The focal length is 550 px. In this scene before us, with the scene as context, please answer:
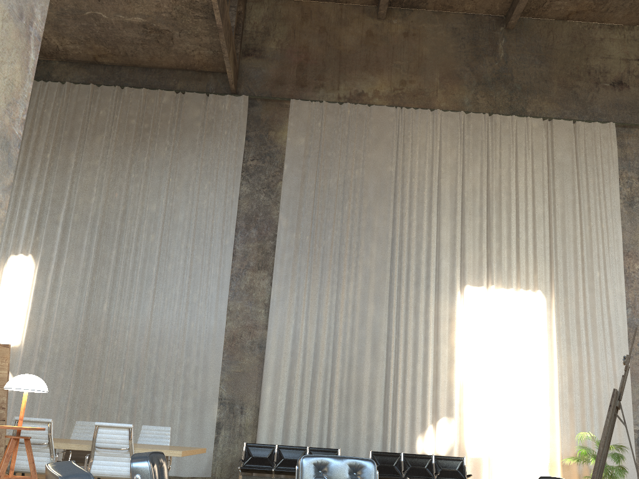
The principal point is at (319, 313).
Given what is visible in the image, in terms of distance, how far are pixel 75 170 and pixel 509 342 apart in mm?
10287

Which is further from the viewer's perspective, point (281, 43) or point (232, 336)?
point (281, 43)

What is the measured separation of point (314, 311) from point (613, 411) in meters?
7.81

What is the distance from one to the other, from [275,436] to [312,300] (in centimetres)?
295

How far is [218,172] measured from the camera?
40.7ft

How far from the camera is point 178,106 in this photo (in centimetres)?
1271

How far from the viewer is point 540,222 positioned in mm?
12330

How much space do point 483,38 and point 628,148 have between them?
14.3 feet

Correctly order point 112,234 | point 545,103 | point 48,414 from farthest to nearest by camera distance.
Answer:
point 545,103, point 112,234, point 48,414

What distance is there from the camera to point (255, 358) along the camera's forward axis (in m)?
11.6

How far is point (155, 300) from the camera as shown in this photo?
38.5ft

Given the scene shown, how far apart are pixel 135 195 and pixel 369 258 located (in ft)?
17.7

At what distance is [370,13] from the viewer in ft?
44.6

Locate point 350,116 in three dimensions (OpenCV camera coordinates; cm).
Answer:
(72, -459, 1277)

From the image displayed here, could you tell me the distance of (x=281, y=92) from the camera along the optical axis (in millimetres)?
13052

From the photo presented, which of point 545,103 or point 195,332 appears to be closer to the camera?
point 195,332

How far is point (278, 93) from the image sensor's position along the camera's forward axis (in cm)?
1305

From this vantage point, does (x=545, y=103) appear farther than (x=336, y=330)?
Yes

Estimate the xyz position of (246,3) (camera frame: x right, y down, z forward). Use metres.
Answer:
(-1.80, -7.68, 13.57)

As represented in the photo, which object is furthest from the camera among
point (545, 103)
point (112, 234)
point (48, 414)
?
point (545, 103)

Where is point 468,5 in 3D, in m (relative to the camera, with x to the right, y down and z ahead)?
(3.65, -7.55, 13.46)

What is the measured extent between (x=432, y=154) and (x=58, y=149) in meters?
8.52

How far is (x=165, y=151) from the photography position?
12.5m
